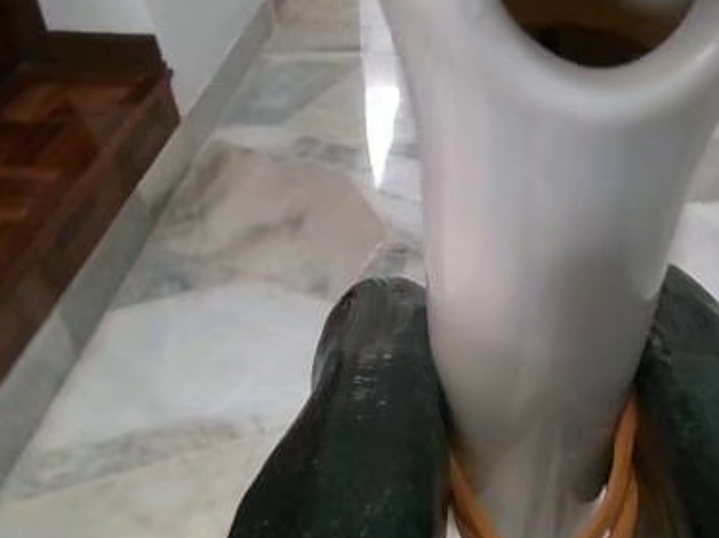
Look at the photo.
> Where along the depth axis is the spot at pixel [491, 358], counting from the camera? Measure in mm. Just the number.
68
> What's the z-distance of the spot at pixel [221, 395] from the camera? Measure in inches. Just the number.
42.3
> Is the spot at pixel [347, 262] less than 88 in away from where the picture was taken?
Yep
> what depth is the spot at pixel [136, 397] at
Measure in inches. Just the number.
42.9
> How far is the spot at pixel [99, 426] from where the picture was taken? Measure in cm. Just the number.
106.0
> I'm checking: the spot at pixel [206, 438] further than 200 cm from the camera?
Nope
